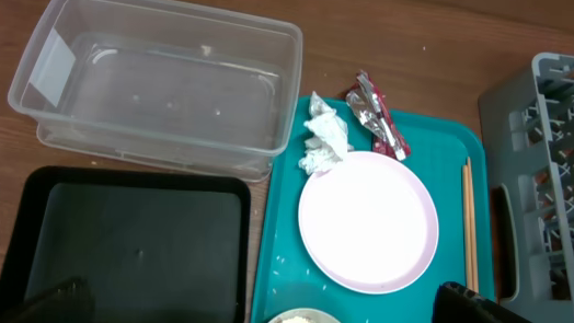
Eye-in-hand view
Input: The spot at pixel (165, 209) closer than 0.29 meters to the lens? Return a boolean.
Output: false
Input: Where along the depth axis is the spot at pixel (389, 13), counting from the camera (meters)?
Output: approximately 0.629 meters
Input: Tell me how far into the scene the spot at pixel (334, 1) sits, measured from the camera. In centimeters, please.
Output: approximately 62.1 centimeters
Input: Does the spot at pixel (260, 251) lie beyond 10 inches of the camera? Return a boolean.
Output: true
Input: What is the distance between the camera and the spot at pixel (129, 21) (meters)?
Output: approximately 0.476 meters
